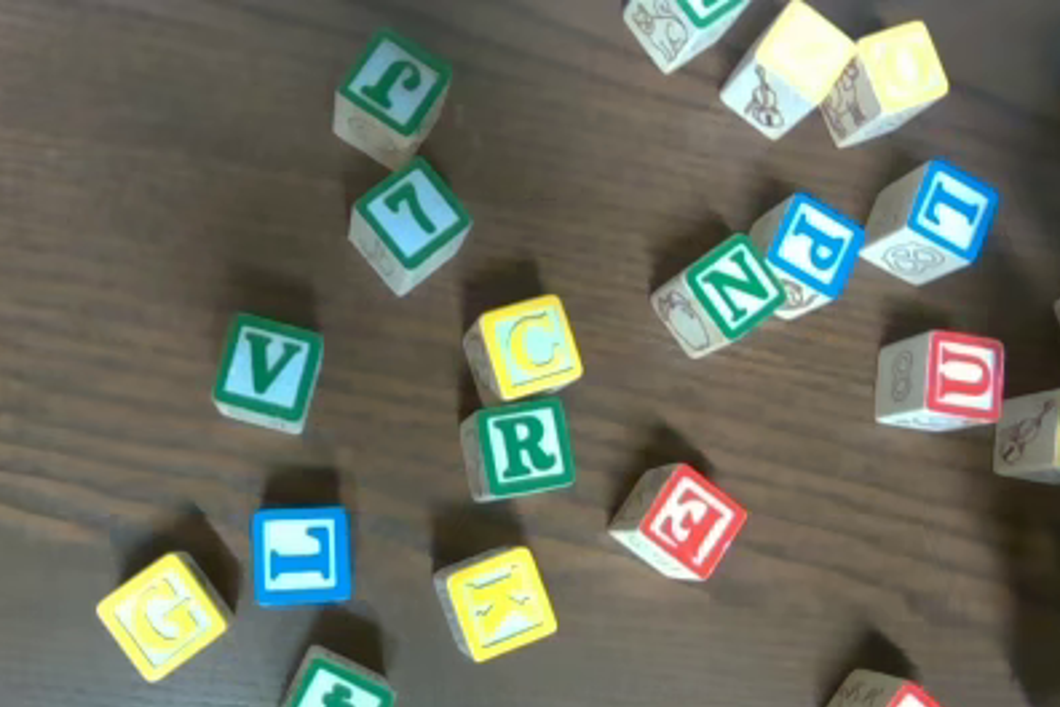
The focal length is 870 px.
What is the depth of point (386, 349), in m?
0.316
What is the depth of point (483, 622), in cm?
28.3
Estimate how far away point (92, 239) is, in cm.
30.6
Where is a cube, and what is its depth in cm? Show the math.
Location: (161, 611)
Opposite edges: (123, 646), (206, 584)
Size in the image = sqrt((206 - 123)^2 + (646 - 584)^2) = 104 px
True size: about 3.2 cm
Depth = focal length * true size / size in the image = 870 * 3.2 / 104 = 26.8 cm
